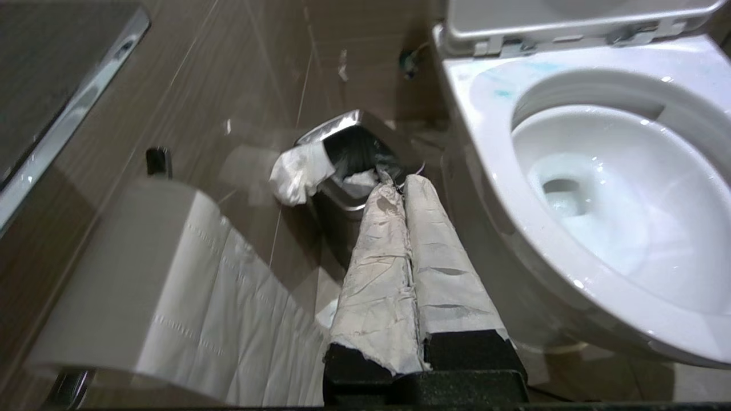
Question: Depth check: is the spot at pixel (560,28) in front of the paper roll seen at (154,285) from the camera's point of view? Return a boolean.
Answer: false

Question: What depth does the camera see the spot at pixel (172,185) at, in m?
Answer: About 0.216 metres.

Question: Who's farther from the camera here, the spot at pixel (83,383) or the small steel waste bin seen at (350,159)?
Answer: The small steel waste bin seen at (350,159) sits farther back.

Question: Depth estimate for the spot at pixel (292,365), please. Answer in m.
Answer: Close to 0.352 metres.

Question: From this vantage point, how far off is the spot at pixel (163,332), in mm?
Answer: About 179 millimetres from the camera.

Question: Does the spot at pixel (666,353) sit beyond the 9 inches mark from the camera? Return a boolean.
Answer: true

